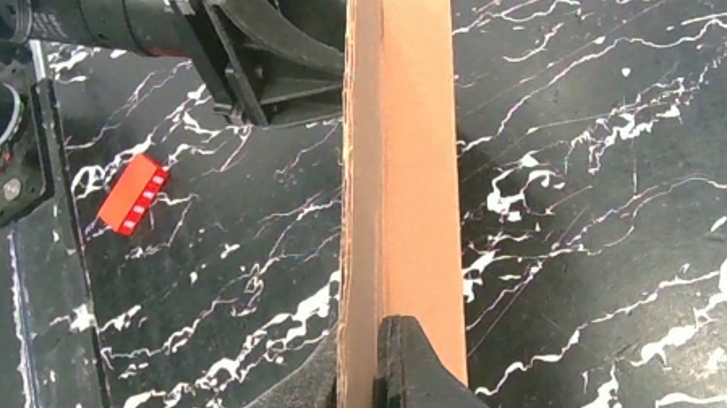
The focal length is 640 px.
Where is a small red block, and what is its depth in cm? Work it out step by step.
Position in the image: (144, 177)
Edge pixels: (111, 227), (154, 162)
Apparent size = sqrt((154 - 111)^2 + (227 - 162)^2) = 78 px
Actual size: about 5.9 cm
Distance from the camera = focal length * actual size / apparent size = 640 * 5.9 / 78 = 48.4 cm
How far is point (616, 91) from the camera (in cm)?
36.2
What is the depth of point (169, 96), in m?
0.509
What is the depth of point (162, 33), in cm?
30.4
